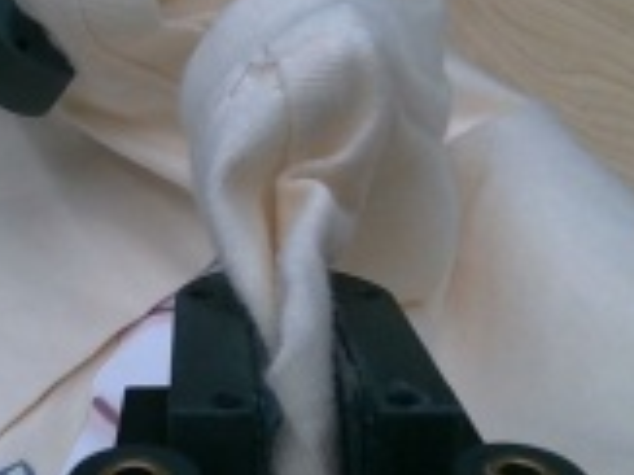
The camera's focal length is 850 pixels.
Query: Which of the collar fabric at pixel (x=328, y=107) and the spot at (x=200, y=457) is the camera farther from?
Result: collar fabric at pixel (x=328, y=107)
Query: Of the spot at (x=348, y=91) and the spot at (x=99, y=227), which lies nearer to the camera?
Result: spot at (x=348, y=91)
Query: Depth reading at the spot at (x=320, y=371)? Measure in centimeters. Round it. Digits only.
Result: 9
